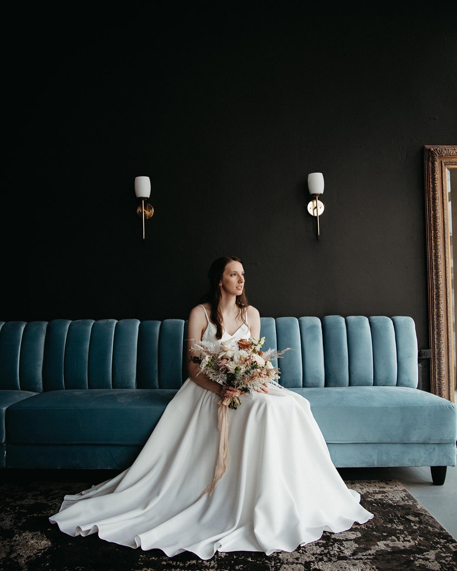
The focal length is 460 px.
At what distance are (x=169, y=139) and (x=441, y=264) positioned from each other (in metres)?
2.72

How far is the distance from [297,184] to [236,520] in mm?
2907

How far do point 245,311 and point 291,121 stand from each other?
1.97 metres

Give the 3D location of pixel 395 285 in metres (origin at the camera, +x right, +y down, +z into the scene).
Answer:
(1.51, 0.00, 4.14)

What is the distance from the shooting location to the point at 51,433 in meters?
3.01

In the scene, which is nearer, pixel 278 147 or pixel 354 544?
pixel 354 544

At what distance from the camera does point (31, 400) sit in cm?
318

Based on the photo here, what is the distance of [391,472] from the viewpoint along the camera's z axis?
324 cm

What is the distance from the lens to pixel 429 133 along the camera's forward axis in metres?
4.20

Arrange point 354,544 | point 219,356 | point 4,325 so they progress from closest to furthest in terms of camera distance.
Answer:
point 354,544
point 219,356
point 4,325

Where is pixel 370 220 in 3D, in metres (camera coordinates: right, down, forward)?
(1.29, -0.59, 4.18)

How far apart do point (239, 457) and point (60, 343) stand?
6.69ft

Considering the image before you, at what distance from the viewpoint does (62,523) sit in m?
2.38

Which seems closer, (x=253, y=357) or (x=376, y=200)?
(x=253, y=357)

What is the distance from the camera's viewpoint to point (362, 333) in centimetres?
370

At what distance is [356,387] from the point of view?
347cm

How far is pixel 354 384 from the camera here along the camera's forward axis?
11.9 ft

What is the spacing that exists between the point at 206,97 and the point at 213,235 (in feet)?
4.29

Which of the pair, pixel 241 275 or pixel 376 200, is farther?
pixel 376 200

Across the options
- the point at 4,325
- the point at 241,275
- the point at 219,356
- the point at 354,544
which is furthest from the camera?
the point at 4,325

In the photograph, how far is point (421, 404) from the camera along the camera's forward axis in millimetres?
2988

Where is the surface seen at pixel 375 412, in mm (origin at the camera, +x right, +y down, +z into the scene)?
(951, 820, 2963)

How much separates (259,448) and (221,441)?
220 millimetres
